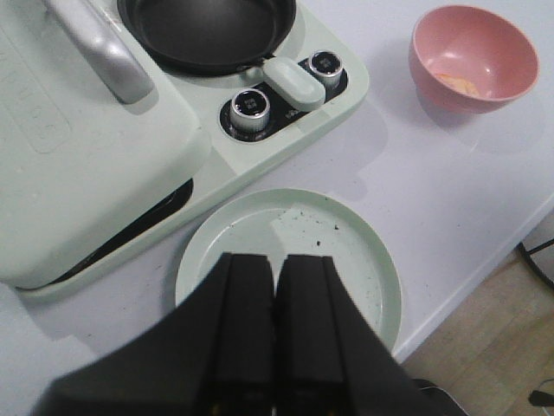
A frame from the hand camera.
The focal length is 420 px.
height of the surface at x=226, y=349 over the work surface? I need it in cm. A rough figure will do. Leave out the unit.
28
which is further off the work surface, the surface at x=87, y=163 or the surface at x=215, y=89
surface at x=87, y=163
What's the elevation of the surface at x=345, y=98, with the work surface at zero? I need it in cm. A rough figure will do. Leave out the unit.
6
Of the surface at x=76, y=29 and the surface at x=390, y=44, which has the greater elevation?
surface at x=76, y=29
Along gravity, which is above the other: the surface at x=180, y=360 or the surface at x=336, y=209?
surface at x=180, y=360
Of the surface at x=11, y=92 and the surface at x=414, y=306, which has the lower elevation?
surface at x=414, y=306
